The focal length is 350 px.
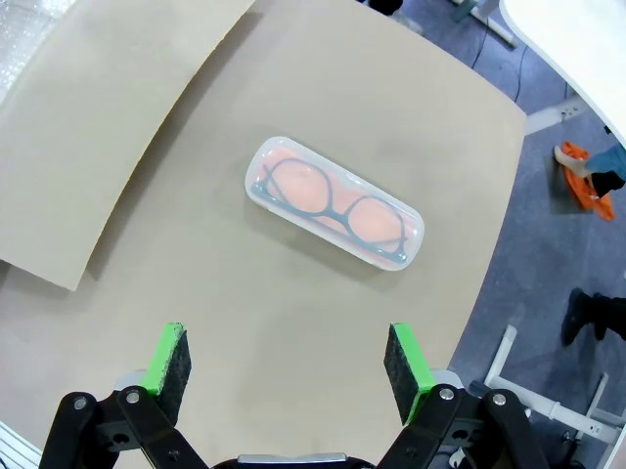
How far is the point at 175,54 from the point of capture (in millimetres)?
253

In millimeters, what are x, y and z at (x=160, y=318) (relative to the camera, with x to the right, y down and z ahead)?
(-134, 67, 286)

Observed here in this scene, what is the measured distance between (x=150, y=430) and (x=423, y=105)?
0.36 m

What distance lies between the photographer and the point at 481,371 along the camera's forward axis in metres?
1.35

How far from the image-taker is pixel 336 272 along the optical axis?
0.32 meters

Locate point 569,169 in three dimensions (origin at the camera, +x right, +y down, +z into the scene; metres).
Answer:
(1.332, -0.375, 1.474)

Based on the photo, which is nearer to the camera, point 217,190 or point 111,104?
point 111,104

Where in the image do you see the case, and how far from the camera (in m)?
(333,202), 0.303 m

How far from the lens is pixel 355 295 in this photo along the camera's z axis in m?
0.32

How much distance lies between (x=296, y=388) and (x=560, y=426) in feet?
7.00

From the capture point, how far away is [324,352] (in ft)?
1.03

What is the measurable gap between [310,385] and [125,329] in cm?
17.7

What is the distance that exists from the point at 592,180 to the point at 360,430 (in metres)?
1.89

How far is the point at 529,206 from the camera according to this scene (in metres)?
1.44

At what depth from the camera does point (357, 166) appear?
1.066ft

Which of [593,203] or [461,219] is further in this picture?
[593,203]

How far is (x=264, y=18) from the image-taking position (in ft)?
1.02

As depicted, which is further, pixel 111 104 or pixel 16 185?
pixel 111 104
